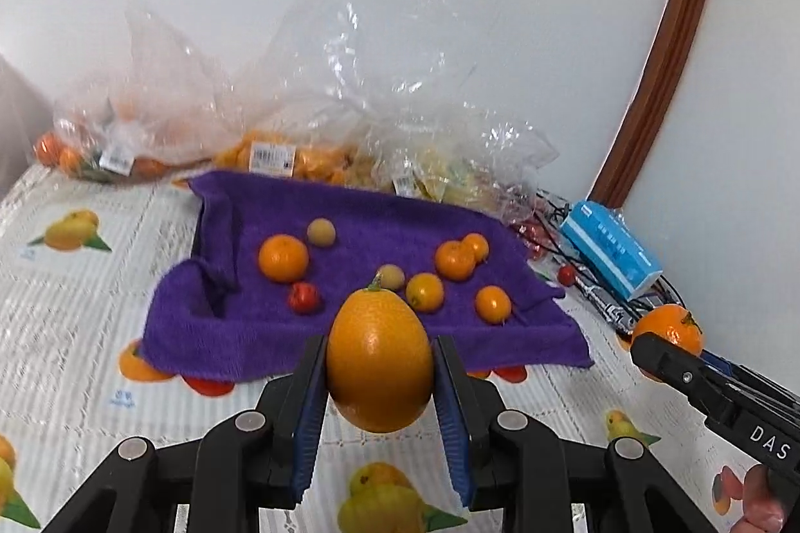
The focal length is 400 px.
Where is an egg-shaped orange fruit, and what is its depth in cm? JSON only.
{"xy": [378, 361], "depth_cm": 9.9}
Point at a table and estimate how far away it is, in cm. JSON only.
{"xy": [65, 379], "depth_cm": 18.4}
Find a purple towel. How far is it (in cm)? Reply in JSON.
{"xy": [361, 218], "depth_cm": 43.8}
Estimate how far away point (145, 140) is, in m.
0.348
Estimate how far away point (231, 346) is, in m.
0.227
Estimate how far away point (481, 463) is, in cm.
7.0
